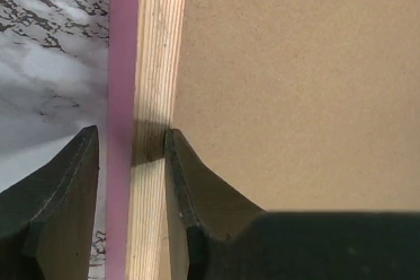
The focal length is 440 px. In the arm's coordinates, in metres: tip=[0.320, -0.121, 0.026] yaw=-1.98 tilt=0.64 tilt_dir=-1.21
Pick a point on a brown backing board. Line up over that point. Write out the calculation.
Brown backing board: at (327, 32)
Going straight down, the gripper lands at: (130, 138)
Offset right in the image ≈ 0.094 m
Offset up in the image ≈ 0.020 m
Image right, in the arm's axes = (cos(yaw), sin(yaw)) = (cos(-1.98), sin(-1.98)) = (-0.398, -0.917)
Image up, in the arm's axes = (-sin(yaw), cos(yaw)) = (0.917, -0.398)
Move = offset right × image right + offset up × image up = 0.094 × (-0.398, -0.917) + 0.020 × (0.917, -0.398) = (-0.019, -0.094) m
Target = tip + move = (0.320, -0.121) + (-0.019, -0.094) = (0.301, -0.215) m
Distance to move = √((-0.019)² + (-0.094)²) = 0.096 m
Lined up already (within 0.02 m)? 0.096 ≥ 0.02, so no
